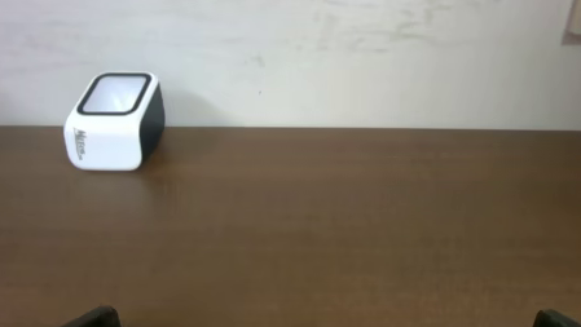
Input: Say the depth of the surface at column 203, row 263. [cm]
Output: Roughly 37.1 centimetres from the viewpoint.
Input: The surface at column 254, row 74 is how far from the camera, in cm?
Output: About 61.3 centimetres from the camera.
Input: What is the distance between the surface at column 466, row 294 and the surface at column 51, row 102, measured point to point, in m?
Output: My estimate is 0.629 metres.
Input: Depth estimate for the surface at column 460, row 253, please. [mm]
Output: I'd say 368 millimetres.
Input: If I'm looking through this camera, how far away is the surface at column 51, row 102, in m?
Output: The camera is 0.656 metres from the surface at column 51, row 102.
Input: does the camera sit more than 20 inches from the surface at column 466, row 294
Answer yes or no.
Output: no
